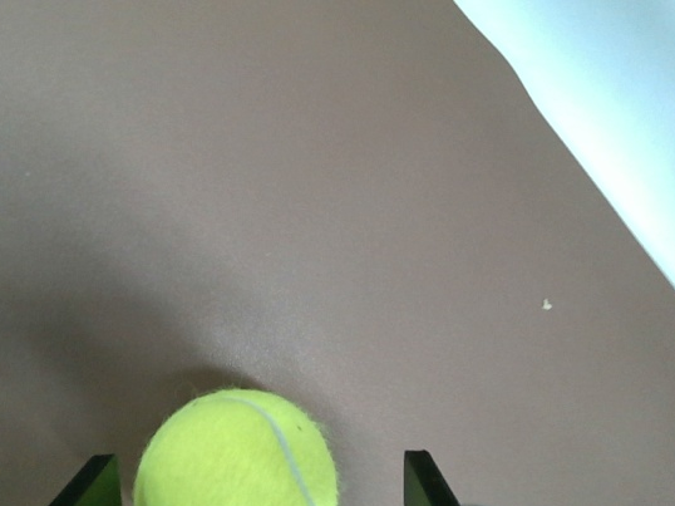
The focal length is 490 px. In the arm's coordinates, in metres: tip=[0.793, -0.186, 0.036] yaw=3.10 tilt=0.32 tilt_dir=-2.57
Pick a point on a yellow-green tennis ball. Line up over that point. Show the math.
Yellow-green tennis ball: at (236, 491)
Spot straight below the gripper: (263, 480)
Gap right in the picture ≈ -0.014 m
Gap up in the picture ≈ 0.006 m (measured parallel to the ground, though from here the point appears below the landing spot)
Picture right, in the arm's axes = (cos(yaw), sin(yaw)) = (cos(3.10), sin(3.10)) = (-0.999, 0.042)
Picture up, in the arm's axes = (-sin(yaw), cos(yaw)) = (-0.042, -0.999)
Move = gap right × picture right + gap up × picture up = -0.014 × (-0.999, 0.042) + 0.006 × (-0.042, -0.999) = (0.014, -0.007) m
Target = tip + move = (0.793, -0.186) + (0.014, -0.007) = (0.807, -0.193) m
Length of the move = √(0.014² + (-0.007)²) = 0.016 m
Lined up before moving (within 0.02 m)? 0.016 < 0.02, so yes
